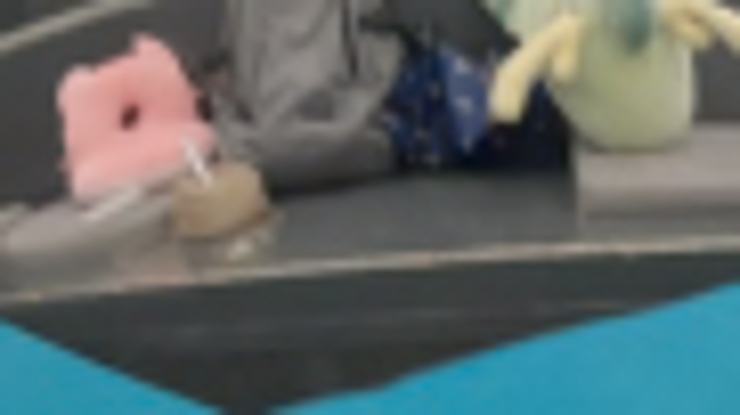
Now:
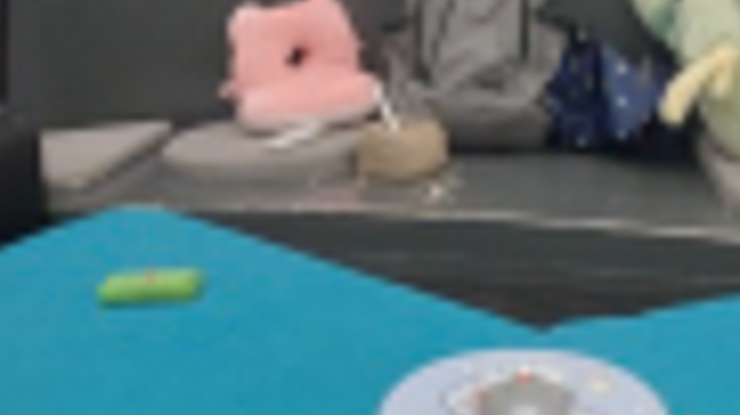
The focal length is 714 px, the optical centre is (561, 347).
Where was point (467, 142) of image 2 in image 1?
[296, 181]
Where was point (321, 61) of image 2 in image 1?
[153, 116]
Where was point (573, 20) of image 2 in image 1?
[414, 23]
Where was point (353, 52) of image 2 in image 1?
[189, 101]
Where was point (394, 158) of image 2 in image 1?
[205, 215]
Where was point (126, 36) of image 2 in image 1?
out of view
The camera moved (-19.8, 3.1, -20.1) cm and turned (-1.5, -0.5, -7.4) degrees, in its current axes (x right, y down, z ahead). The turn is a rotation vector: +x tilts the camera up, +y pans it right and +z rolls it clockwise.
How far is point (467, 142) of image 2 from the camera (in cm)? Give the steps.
Match in image 1: (296, 181)
Lens distortion: too large to triangulate
Estimated depth ≈ 128.4 cm
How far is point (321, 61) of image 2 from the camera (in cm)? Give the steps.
Match in image 1: (153, 116)
Lens distortion: too large to triangulate
Estimated depth ≈ 133.4 cm
